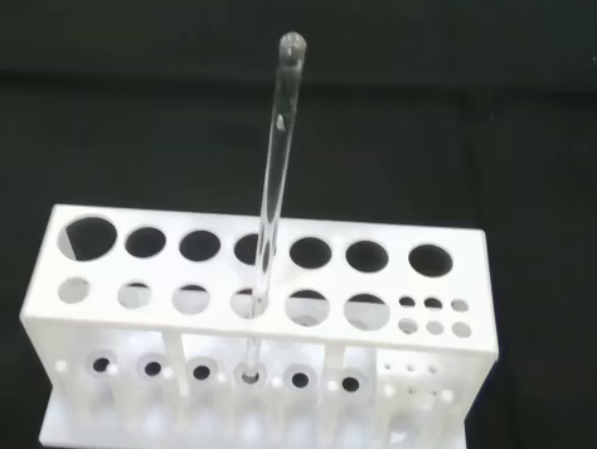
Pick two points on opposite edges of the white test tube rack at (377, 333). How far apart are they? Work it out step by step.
True size ~ 22.5 cm
Edges: (25, 328), (496, 357)
Size in pixels = sqrt((496 - 25)**2 + (357 - 328)**2) = 472 px
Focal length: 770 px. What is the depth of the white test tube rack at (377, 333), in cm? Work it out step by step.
Depth = focal length * true size / size in pixels = 770 * 22.5 / 472 = 36.7 cm
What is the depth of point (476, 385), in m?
0.384
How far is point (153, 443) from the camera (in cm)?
41.7
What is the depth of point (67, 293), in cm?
38.6
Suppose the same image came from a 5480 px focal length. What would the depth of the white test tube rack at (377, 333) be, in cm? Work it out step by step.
Depth = focal length * true size / size in pixels = 5480 * 22.5 / 472 = 261.2 cm
